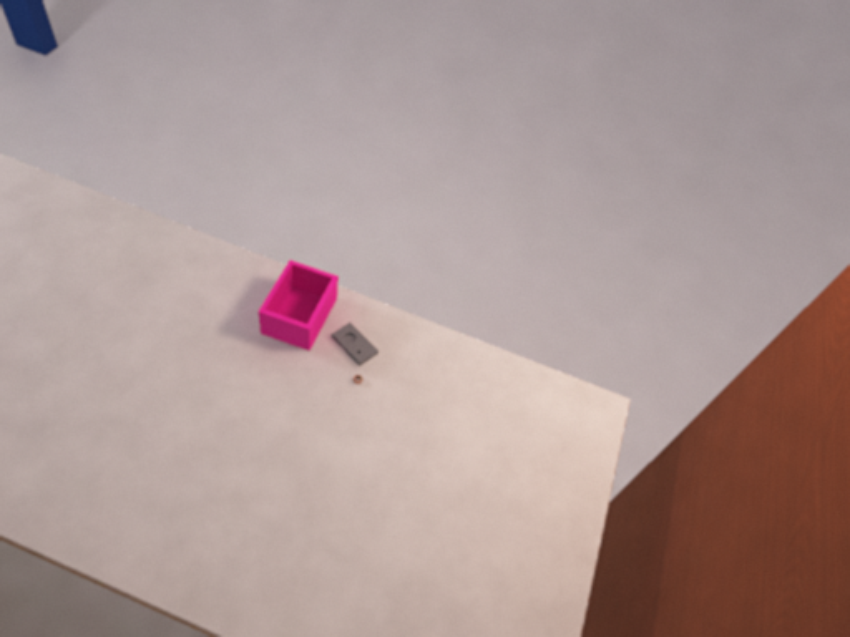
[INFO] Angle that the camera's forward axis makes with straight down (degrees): 37
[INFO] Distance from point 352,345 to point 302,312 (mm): 103
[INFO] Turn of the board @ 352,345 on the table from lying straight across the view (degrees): 47
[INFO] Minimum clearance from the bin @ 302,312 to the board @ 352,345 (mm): 20
